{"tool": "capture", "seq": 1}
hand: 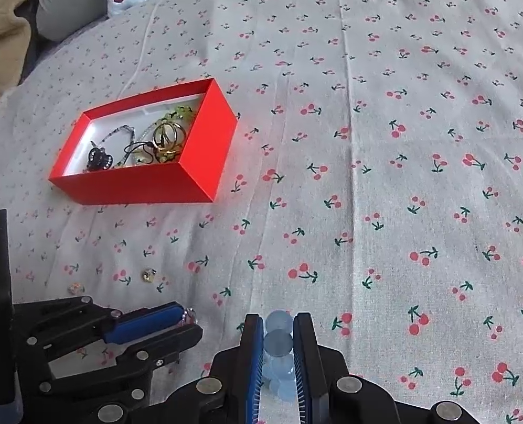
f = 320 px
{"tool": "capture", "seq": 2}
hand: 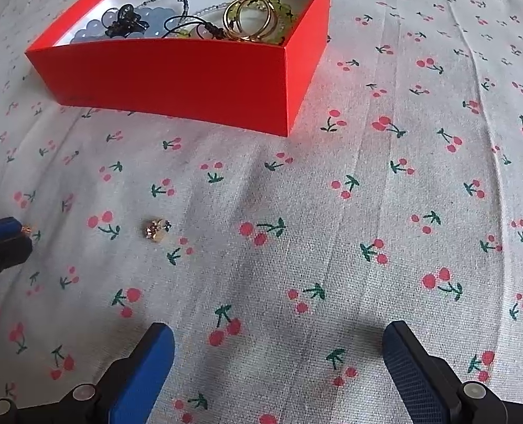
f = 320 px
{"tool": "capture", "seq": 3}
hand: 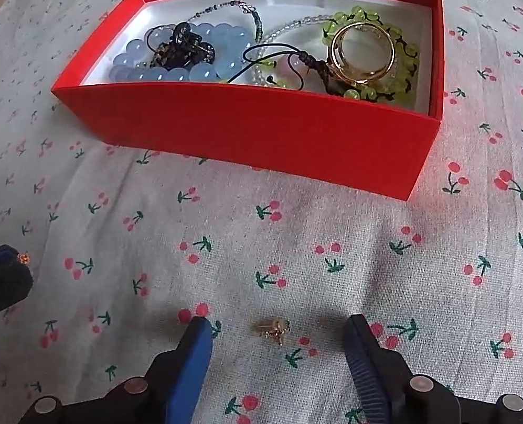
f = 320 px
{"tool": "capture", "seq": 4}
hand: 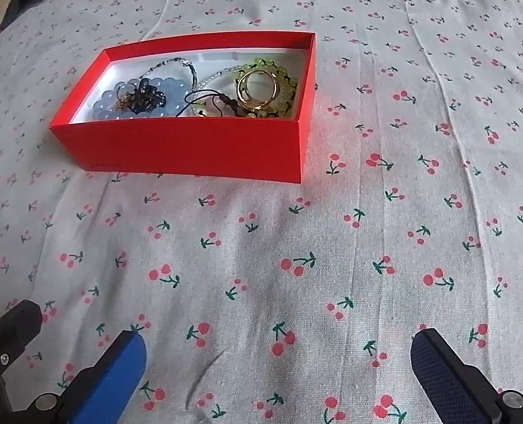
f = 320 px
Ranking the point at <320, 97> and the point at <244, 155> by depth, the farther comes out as the point at <320, 97>.
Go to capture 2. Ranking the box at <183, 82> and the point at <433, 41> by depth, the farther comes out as the point at <433, 41>.
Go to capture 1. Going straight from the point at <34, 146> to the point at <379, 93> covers fifty-two centimetres.
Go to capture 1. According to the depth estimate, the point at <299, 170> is twenty-five centimetres from the camera.
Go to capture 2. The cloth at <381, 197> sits fourteen centimetres from the camera.
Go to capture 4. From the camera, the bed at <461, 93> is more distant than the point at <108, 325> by six centimetres.
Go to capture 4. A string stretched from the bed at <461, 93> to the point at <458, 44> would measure ten centimetres.
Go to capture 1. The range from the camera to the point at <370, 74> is twenty-eight centimetres.
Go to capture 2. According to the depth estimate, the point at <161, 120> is eighteen centimetres from the camera.
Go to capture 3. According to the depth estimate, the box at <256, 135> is twelve centimetres from the camera.
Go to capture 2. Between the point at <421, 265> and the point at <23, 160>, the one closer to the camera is the point at <421, 265>.
